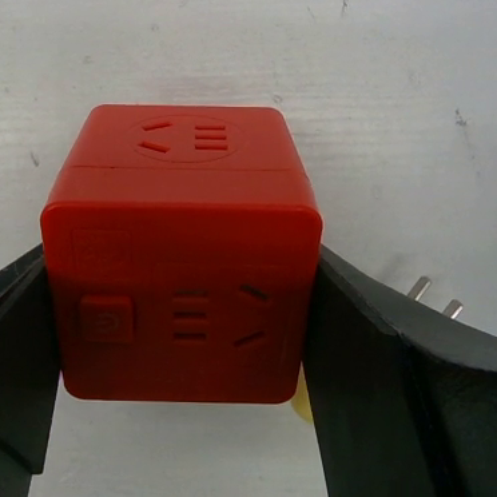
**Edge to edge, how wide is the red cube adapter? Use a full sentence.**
The physical width of the red cube adapter comes out to 5.6 cm.

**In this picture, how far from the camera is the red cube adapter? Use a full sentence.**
The camera is separated from the red cube adapter by 10.3 cm.

